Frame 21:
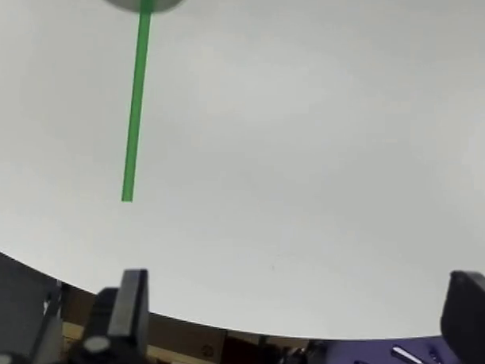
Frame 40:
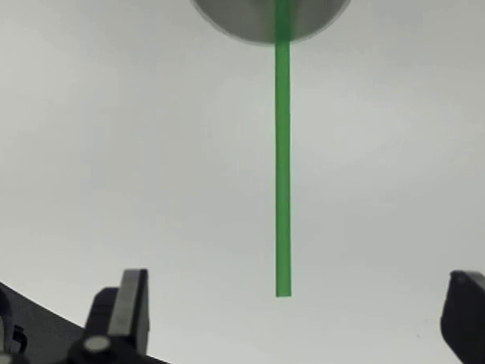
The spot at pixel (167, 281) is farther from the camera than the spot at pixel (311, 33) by 38.4 cm.
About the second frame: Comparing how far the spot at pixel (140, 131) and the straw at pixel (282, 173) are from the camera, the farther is the spot at pixel (140, 131).
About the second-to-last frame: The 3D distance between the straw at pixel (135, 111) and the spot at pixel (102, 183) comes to 36.1 cm.
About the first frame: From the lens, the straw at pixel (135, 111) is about 37.0 cm away.
